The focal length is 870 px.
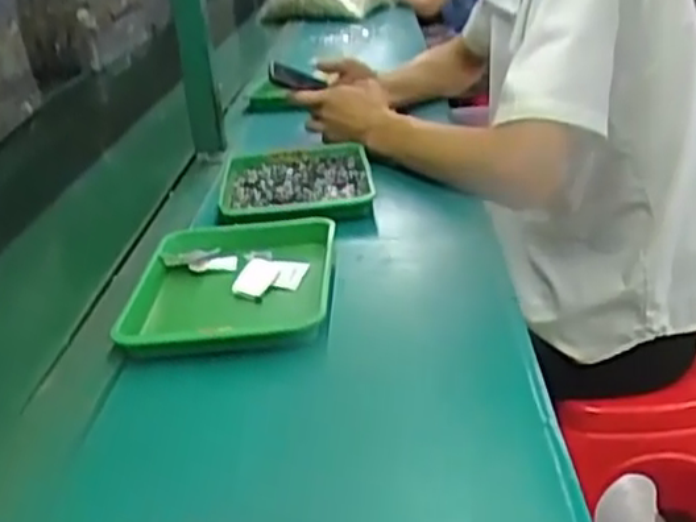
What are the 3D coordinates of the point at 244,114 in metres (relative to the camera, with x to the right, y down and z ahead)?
(-0.169, -0.240, 1.419)

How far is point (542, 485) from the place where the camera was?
1.602 ft

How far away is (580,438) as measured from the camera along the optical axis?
3.704ft

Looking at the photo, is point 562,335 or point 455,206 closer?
point 455,206

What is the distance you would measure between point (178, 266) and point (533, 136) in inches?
15.50

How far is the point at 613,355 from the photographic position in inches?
42.65

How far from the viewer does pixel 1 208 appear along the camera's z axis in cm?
138.3

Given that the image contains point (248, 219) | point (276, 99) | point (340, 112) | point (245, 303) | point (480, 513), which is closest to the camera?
point (480, 513)

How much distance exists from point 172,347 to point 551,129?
0.46m

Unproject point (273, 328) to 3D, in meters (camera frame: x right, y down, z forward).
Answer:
(-0.056, 0.051, 0.650)

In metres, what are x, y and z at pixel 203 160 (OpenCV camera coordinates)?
(-0.192, -0.134, 1.157)

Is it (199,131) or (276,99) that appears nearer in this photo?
(199,131)

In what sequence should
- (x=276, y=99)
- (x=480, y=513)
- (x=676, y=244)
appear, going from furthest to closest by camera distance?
(x=276, y=99) → (x=676, y=244) → (x=480, y=513)

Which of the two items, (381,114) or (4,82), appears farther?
(4,82)

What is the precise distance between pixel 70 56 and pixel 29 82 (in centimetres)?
40.9

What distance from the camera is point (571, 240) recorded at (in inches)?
42.34

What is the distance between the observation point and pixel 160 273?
0.80m

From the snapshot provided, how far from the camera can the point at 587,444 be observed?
3.713 ft

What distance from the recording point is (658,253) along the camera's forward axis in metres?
1.03

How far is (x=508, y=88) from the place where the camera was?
0.94m

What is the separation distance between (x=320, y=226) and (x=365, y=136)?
0.34 m

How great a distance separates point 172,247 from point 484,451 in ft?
1.35

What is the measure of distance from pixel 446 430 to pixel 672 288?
0.60 meters
